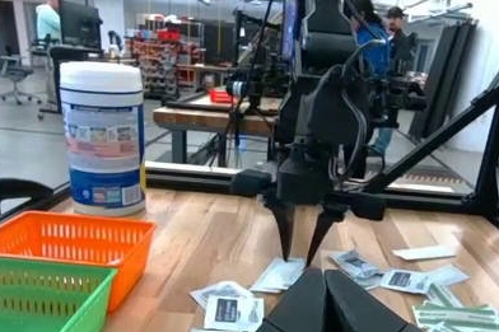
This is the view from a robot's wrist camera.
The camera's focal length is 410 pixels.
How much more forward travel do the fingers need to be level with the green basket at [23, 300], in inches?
9 inches
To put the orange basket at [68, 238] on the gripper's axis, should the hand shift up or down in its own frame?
down
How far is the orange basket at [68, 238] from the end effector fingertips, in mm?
448 millimeters
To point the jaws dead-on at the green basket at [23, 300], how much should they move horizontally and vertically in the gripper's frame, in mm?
left by 255 millimeters, then down by 138 millimeters
